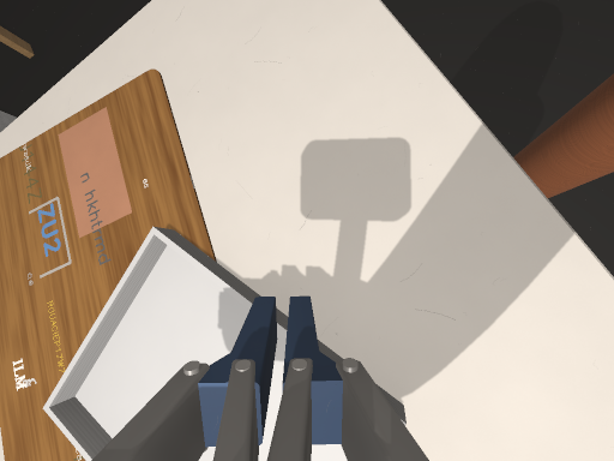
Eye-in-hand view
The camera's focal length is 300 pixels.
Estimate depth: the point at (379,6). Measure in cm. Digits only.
20.8
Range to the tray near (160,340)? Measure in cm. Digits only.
21.6
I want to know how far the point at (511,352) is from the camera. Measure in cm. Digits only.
16.6
